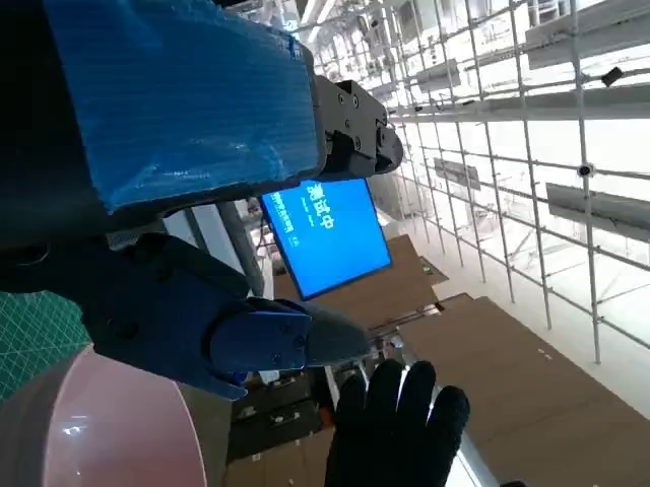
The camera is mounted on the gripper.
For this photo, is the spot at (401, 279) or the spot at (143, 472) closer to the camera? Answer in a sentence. That would be the spot at (143, 472).
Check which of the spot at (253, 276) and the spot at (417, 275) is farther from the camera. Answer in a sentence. The spot at (417, 275) is further away.
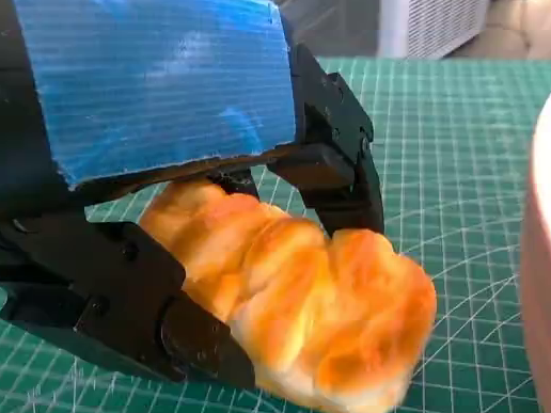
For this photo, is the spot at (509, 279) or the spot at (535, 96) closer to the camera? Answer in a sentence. That would be the spot at (509, 279).
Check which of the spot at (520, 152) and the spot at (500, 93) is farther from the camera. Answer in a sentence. The spot at (500, 93) is further away.
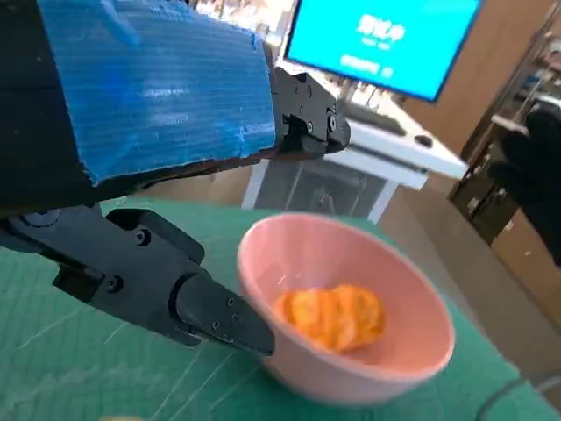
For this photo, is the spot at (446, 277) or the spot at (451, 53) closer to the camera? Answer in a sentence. That would be the spot at (451, 53).
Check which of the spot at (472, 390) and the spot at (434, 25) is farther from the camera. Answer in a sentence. The spot at (434, 25) is further away.
